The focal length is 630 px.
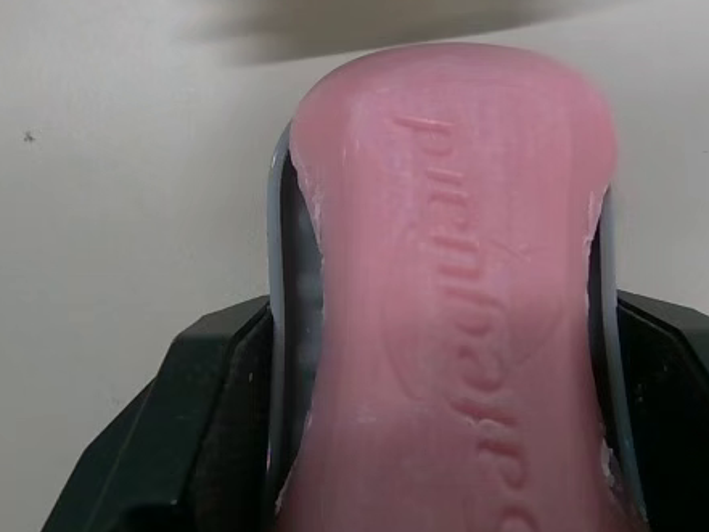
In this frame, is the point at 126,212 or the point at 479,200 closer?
the point at 479,200

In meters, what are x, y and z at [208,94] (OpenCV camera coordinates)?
(-0.029, -0.035, 0.128)

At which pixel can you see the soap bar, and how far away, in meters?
(457, 351), 0.072 meters

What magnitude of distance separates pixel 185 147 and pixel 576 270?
81mm

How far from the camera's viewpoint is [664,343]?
0.244ft

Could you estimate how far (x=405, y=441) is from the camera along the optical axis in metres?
0.069

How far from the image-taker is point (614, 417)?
0.081 metres

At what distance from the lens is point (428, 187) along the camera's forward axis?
7.9 cm

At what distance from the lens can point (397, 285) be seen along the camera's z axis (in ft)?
0.247

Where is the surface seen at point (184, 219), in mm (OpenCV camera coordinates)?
(-32, -9, 121)

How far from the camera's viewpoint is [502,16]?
119mm

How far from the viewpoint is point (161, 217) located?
12.2cm

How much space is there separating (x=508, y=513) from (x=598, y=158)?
48 mm

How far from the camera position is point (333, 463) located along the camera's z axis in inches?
2.77

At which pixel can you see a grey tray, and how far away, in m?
(285, 261), 0.093 m

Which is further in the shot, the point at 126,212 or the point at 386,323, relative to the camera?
the point at 126,212

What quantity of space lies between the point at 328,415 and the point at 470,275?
23 mm

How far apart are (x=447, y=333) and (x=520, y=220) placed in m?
0.018
